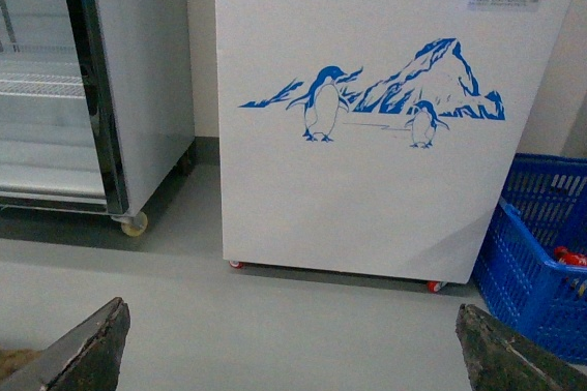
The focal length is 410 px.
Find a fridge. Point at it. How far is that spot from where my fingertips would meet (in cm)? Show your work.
Where the fingertips would meet: at (291, 316), depth: about 10.2 cm
Fridge: at (380, 130), depth: about 70.9 cm
Ahead = object depth - fingertip depth = 70.9 - 10.2 = 60.7 cm
Right of the fingertips: about 20.6 cm
Down from the fingertips: about -19.1 cm
Straight-line distance = sqrt(ahead^2 + right^2 + down^2) = sqrt(60.7^2 + 20.6^2 + (-19.1)^2) = 66.9 cm
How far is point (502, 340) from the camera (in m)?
0.083
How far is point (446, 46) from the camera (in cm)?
62.6
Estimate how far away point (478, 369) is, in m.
0.090
